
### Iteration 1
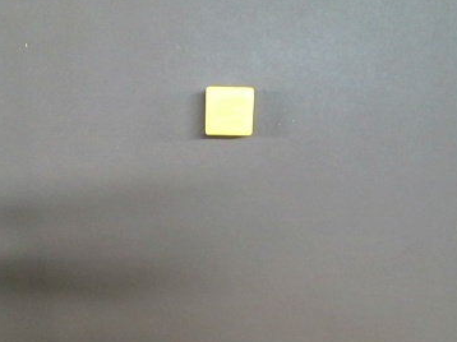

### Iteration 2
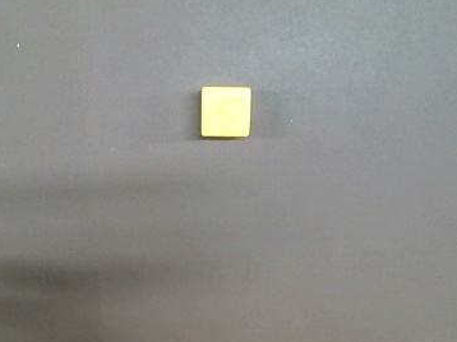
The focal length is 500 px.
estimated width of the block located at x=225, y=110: 5.2 cm
